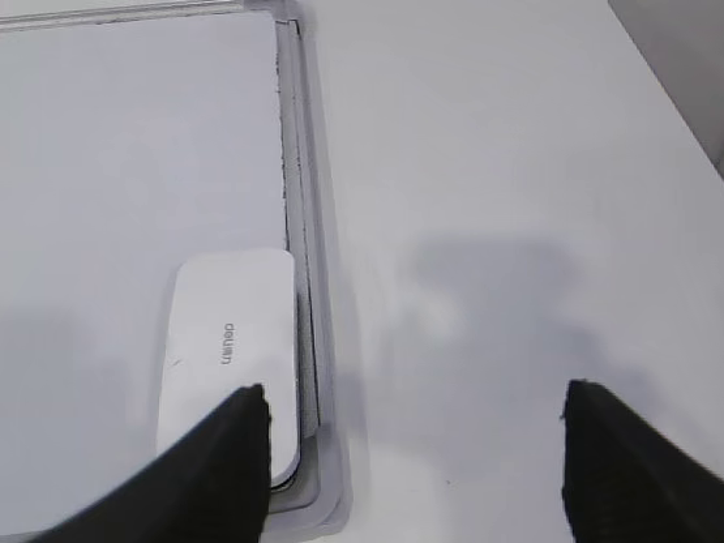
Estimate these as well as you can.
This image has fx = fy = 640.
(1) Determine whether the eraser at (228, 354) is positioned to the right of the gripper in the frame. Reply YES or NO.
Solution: NO.
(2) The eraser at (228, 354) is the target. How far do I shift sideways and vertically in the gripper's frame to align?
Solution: Left by 8.4 cm, down by 7.8 cm.
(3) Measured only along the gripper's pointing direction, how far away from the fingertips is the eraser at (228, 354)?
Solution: 16.2 cm.
